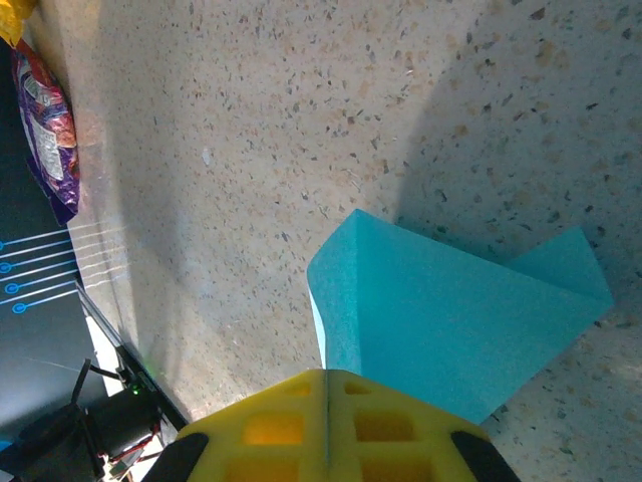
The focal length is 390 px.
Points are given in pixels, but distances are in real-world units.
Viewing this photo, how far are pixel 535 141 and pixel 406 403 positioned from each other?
6.9cm

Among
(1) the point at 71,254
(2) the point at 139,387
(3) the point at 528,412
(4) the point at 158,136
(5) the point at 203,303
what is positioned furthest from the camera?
(1) the point at 71,254

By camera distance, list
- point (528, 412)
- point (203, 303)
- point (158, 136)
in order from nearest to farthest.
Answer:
point (528, 412) → point (158, 136) → point (203, 303)

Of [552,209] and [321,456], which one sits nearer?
[321,456]

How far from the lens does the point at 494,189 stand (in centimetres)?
10.6

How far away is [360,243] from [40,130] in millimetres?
400

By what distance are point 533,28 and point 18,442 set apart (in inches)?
20.09

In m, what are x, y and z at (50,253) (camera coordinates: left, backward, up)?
(0.447, -0.639, -0.014)

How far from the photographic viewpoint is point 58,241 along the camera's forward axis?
0.642 metres

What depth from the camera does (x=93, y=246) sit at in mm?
493

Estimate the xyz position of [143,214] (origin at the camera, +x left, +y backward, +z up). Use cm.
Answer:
(14.5, -31.9, 2.5)

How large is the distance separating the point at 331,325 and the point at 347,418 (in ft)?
0.292

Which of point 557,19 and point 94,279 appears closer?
point 557,19

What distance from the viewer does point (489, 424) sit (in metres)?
0.129

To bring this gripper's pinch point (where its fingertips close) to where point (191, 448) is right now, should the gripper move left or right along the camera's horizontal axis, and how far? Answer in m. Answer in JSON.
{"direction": "left", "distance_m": 0.022}

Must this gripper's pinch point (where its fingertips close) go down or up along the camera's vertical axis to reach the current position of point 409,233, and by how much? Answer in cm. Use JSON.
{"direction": "up", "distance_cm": 3.8}

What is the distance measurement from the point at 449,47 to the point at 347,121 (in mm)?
42

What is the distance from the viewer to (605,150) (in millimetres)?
86

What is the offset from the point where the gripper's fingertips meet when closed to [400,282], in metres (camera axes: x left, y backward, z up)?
(-0.025, -0.037, 0.022)

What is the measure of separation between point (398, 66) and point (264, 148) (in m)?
0.077

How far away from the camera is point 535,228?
101mm

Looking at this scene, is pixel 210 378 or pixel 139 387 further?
pixel 139 387

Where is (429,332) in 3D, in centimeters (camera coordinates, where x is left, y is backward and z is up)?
(-3.5, -12.8, -2.9)

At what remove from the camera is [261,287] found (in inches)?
8.35

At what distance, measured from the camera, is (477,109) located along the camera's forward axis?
0.103 m

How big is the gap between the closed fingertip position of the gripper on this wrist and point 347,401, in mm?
20

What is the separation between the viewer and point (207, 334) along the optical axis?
0.291 meters
